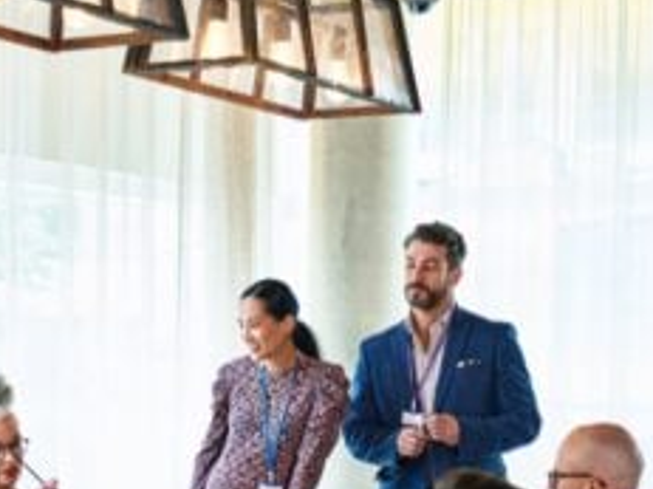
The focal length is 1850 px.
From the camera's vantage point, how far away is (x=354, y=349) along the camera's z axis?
739 centimetres

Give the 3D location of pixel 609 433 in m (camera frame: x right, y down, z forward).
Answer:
(0.62, 0.42, 4.14)

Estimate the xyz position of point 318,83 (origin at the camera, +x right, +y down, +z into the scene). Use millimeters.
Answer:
(-23, -398, 4632)

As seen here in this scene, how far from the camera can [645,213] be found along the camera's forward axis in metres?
7.08

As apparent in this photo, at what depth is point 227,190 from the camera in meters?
7.26

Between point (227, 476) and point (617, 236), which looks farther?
point (617, 236)

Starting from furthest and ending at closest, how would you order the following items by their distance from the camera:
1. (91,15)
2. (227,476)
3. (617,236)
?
(617,236) > (227,476) > (91,15)

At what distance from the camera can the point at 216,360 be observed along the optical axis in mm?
7219

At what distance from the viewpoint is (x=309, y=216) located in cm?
753

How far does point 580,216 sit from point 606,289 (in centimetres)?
30

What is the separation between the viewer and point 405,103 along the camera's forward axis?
16.6 ft

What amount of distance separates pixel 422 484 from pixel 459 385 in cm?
32

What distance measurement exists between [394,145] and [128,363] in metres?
1.49

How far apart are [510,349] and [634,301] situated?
1.57 metres

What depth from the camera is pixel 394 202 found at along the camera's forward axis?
741 cm

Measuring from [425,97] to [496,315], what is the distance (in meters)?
0.92

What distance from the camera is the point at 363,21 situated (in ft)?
15.7

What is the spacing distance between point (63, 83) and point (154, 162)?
24.6 inches

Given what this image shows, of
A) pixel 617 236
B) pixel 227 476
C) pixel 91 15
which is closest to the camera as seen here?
pixel 91 15

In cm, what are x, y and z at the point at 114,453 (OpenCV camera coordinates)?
(-75, 75, 654)

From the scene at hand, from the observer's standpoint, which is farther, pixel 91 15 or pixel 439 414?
pixel 439 414

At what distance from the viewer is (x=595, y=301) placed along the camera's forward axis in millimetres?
7144

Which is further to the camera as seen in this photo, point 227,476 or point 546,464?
point 546,464
